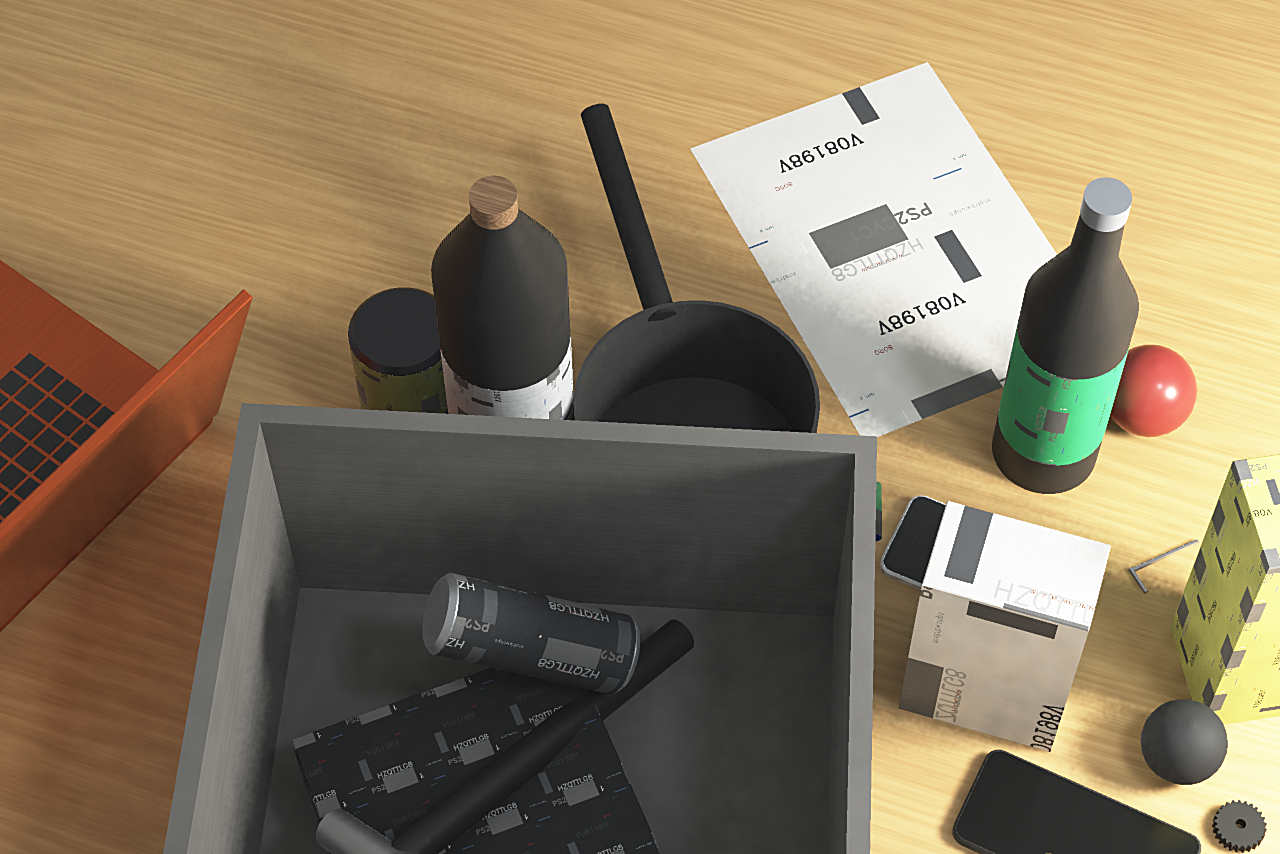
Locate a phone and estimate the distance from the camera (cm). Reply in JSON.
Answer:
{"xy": [1055, 816], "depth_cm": 168.0}

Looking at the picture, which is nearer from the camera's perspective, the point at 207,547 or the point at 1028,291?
the point at 1028,291

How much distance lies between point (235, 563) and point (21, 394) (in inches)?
15.28

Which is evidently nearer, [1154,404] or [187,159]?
[1154,404]

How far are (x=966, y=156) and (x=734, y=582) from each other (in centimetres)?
44.7

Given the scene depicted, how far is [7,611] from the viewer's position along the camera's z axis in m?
1.74

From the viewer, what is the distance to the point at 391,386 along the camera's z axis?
1.76m

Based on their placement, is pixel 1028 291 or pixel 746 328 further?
pixel 746 328

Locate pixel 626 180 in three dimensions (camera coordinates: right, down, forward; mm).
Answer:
(-10, -177, 1830)

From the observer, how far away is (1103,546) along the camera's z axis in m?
1.59

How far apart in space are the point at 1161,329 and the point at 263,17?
75.9cm

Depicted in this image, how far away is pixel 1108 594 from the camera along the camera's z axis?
1.78m

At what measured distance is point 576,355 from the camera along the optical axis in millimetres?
1885

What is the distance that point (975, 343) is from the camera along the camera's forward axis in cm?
188.9

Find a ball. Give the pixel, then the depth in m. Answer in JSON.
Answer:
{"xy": [1184, 742], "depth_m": 1.658}

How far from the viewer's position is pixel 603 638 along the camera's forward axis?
1.64 metres

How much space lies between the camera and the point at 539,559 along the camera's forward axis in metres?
1.72

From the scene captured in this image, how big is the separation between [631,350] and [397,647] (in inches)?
10.62

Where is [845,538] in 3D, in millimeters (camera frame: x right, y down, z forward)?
(133, 72, 1649)
